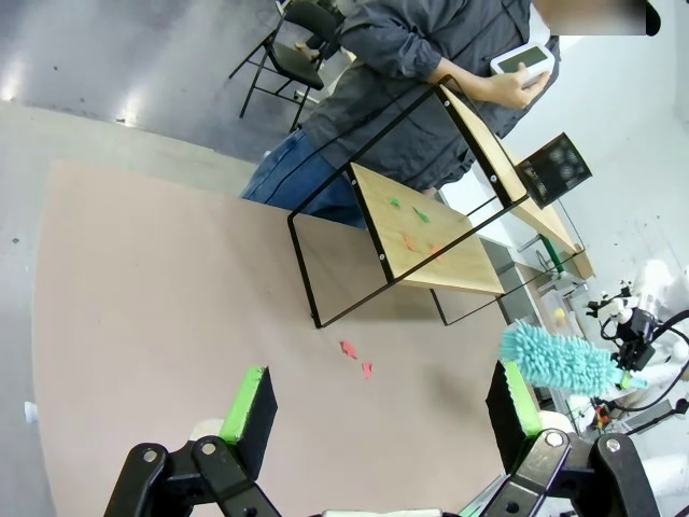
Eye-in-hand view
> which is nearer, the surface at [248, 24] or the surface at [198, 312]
The surface at [198, 312].
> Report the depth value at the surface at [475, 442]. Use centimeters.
73cm.
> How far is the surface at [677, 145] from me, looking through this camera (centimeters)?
209cm.
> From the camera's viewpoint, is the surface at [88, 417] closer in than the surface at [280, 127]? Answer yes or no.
Yes.
